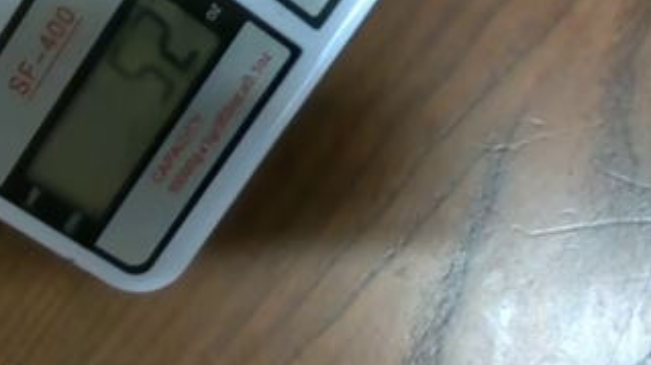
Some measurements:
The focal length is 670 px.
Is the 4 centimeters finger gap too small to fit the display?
nope
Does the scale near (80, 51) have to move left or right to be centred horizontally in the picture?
right
